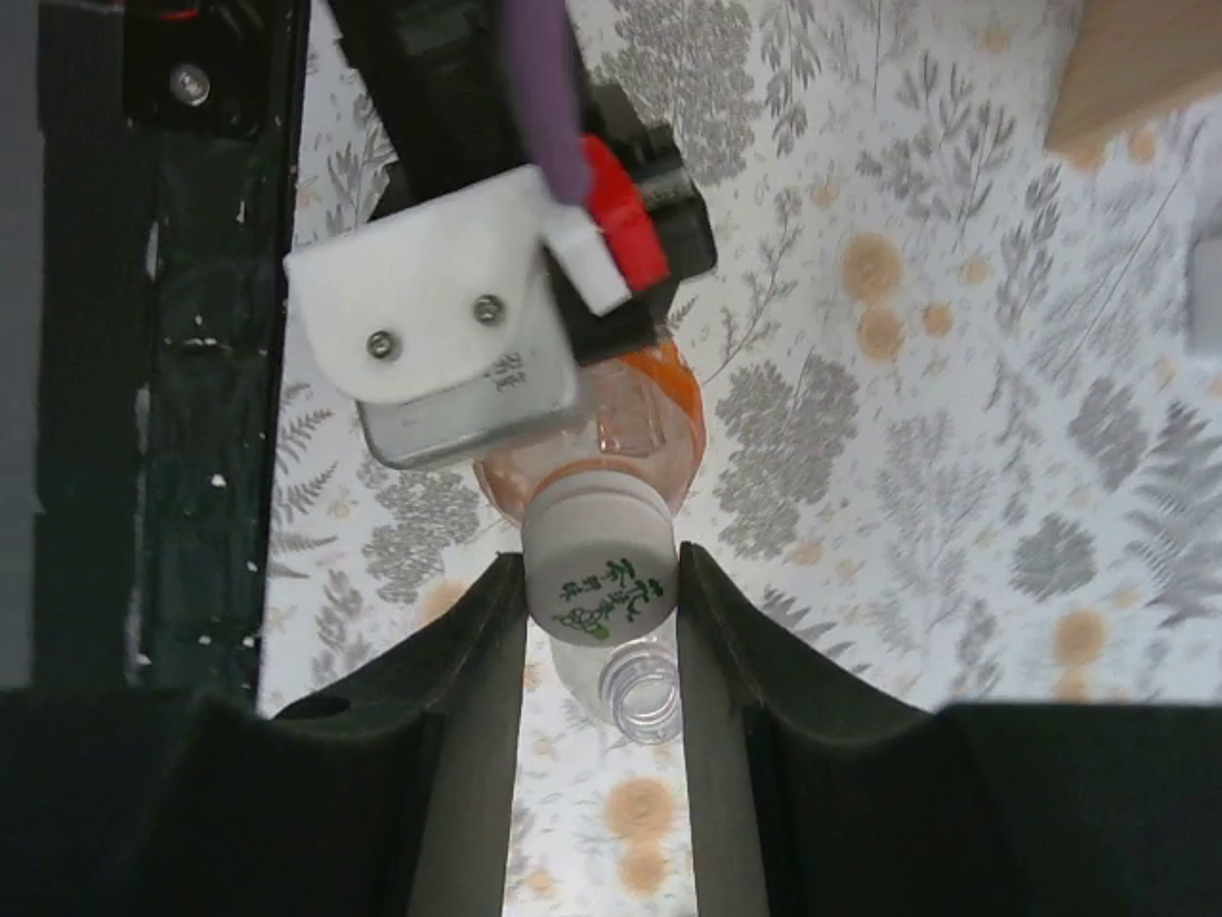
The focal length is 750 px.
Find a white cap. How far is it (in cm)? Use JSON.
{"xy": [600, 554], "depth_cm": 13.7}
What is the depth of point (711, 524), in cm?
45.9
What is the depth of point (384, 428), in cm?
13.7
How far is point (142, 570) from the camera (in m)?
0.421
